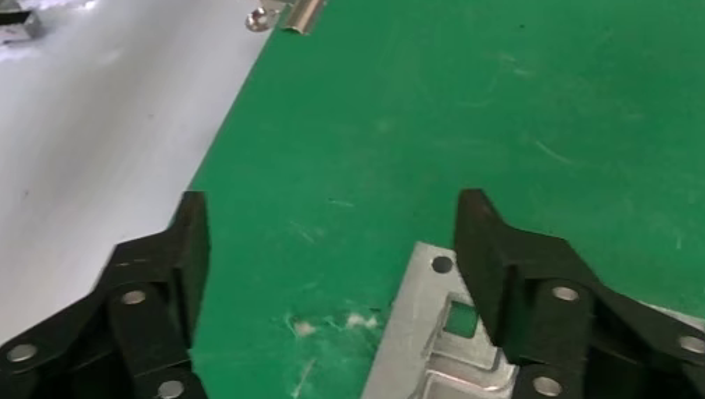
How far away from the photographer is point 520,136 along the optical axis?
0.314 meters

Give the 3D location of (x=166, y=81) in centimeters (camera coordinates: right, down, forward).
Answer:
(-16.3, -10.3, 51.7)

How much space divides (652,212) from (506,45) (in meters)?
0.125

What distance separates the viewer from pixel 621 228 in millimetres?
279

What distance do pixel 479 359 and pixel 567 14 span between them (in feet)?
0.715

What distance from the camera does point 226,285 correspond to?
0.912 ft

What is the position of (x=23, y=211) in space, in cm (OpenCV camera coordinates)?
(-25.2, 0.9, 44.0)

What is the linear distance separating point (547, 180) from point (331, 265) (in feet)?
0.361

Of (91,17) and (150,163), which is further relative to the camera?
(91,17)

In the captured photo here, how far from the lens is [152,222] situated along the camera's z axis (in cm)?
42.2

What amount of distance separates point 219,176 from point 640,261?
19.9 centimetres

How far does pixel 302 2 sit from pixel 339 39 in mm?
44

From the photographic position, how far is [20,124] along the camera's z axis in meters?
0.502

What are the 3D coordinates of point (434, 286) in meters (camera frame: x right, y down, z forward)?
(0.035, 0.038, 0.267)

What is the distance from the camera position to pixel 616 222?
28.1cm

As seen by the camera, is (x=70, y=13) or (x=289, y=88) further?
(x=70, y=13)

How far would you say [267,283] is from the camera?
10.89 inches

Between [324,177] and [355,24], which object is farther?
[355,24]

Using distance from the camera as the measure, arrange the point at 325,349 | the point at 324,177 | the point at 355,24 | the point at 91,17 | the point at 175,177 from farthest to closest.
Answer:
the point at 91,17 > the point at 175,177 > the point at 355,24 > the point at 324,177 > the point at 325,349

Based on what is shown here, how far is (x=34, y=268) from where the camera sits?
0.407 metres

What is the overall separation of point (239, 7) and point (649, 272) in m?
0.440

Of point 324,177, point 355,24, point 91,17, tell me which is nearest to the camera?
point 324,177

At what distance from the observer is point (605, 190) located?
29.1 centimetres
